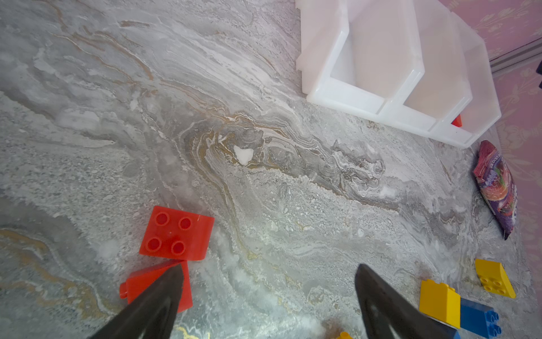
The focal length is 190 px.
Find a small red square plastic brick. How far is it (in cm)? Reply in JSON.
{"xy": [177, 234], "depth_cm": 14.4}
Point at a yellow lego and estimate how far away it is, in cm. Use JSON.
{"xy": [439, 298], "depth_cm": 25.8}
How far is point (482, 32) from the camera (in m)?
0.479
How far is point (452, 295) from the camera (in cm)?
25.6
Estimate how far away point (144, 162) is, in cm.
15.7
